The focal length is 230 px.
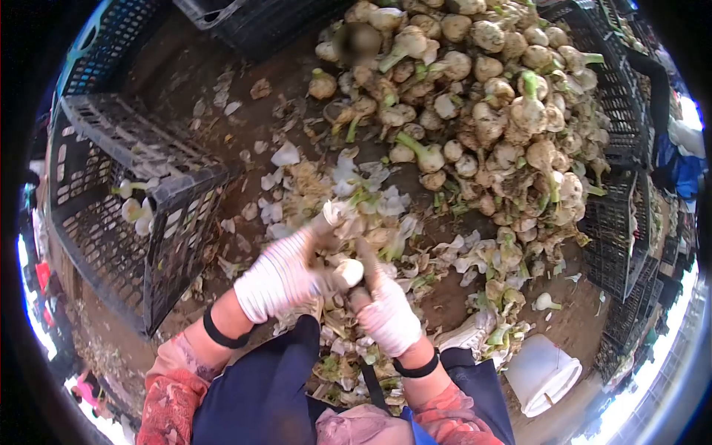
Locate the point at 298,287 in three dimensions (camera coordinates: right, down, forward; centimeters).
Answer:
(-7.5, 6.6, 24.0)

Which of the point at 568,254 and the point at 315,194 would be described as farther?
the point at 568,254

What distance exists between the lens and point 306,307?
0.434 metres

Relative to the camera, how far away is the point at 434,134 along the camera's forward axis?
42.1 centimetres

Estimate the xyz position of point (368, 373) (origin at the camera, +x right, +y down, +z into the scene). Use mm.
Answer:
(5, 329, 440)

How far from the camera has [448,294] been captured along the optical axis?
539 mm

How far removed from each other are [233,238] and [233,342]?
0.294 m

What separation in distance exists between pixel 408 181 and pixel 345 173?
5.18 inches

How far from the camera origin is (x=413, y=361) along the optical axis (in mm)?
268

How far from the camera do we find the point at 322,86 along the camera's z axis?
34.7 centimetres

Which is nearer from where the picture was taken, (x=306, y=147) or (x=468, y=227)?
(x=306, y=147)

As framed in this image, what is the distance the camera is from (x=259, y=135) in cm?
40.0

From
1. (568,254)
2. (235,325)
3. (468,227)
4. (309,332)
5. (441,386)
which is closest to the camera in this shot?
(235,325)

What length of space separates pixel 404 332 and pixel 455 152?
1.041 feet

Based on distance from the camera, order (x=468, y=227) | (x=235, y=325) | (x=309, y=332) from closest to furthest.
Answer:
(x=235, y=325)
(x=309, y=332)
(x=468, y=227)

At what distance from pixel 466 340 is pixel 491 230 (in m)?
0.284

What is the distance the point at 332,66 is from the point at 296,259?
36.5cm

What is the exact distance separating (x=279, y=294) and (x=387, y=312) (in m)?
0.130

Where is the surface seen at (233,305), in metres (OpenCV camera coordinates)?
(-0.160, 0.093, 0.229)

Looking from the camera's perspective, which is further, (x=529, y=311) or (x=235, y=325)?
(x=529, y=311)

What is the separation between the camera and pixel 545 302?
52.0 centimetres

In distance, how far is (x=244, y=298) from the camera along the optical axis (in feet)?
0.748

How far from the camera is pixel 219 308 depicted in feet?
0.745
